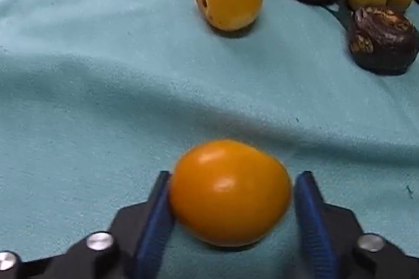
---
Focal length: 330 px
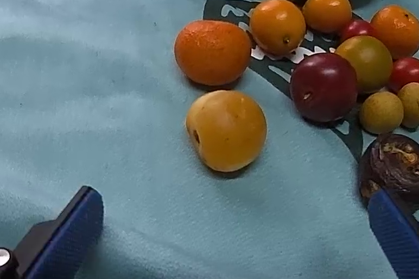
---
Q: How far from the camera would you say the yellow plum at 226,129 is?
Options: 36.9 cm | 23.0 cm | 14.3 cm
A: 14.3 cm
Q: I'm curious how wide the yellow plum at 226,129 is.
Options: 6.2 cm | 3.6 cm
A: 3.6 cm
